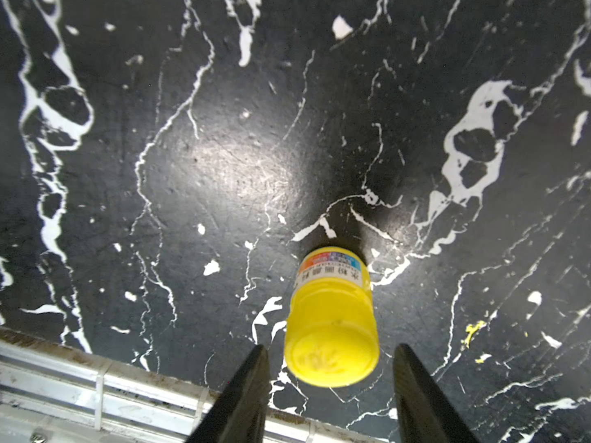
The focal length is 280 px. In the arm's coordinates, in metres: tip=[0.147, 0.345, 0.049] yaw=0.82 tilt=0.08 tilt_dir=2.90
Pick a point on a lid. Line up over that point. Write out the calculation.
Lid: at (331, 355)
Spot straight below the gripper: (335, 358)
Offset right in the picture ≈ -0.001 m
Offset up in the picture ≈ 0.006 m
Picture right, in the arm's axes = (cos(yaw), sin(yaw)) = (cos(0.82), sin(0.82)) = (0.682, 0.731)
Picture up, in the arm's axes = (-sin(yaw), cos(yaw)) = (-0.731, 0.682)
Move = offset right × picture right + offset up × picture up = -0.001 × (0.682, 0.731) + 0.006 × (-0.731, 0.682) = (-0.005, 0.003) m
Goal = tip + move = (0.147, 0.345) + (-0.005, 0.003) = (0.142, 0.348) m
Length of the move = √((-0.005)² + 0.003²) = 0.006 m
Lined up before the move (within 0.02 m)? 0.006 < 0.02, so yes
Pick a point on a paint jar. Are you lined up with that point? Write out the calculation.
Paint jar: at (331, 282)
Spot straight below the gripper: (335, 358)
Offset right in the picture ≈ -0.002 m
Offset up in the picture ≈ 0.020 m
Picture right, in the arm's axes = (cos(yaw), sin(yaw)) = (cos(0.82), sin(0.82)) = (0.682, 0.731)
Picture up, in the arm's axes = (-sin(yaw), cos(yaw)) = (-0.731, 0.682)
Move = offset right × picture right + offset up × picture up = -0.002 × (0.682, 0.731) + 0.020 × (-0.731, 0.682) = (-0.016, 0.012) m
Goal = tip + move = (0.147, 0.345) + (-0.016, 0.012) = (0.131, 0.357) m
Length of the move = √((-0.016)² + 0.012²) = 0.02000 m
Lined up (within 0.02 m)? 0.02000 ≥ 0.02, so no
